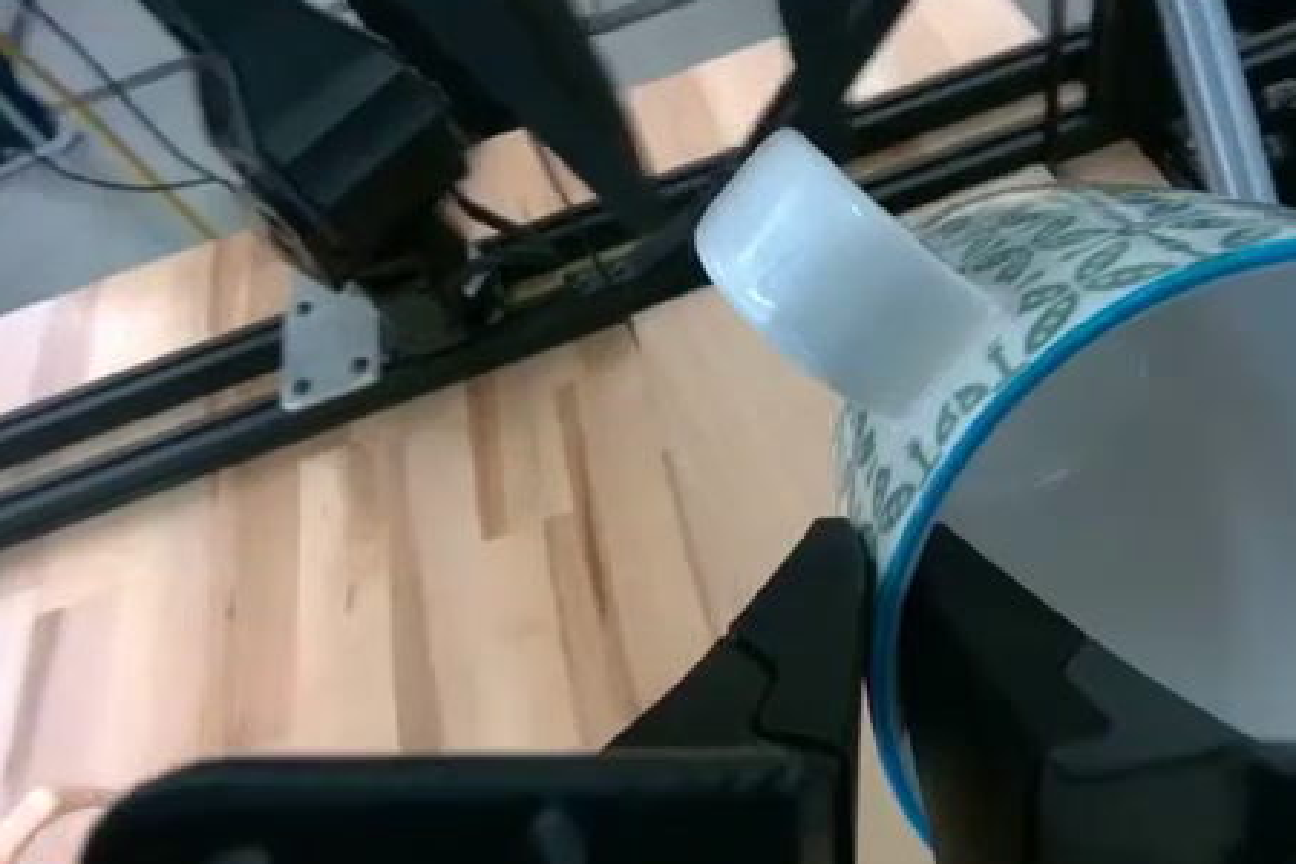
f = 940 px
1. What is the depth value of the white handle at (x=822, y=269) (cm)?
around 10.0 centimetres
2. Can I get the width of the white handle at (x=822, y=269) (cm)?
around 1.9 centimetres
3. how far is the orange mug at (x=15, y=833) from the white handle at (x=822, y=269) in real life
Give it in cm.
around 45.9 centimetres
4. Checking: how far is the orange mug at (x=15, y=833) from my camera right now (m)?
around 0.373 metres
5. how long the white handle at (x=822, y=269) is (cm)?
around 3.2 centimetres
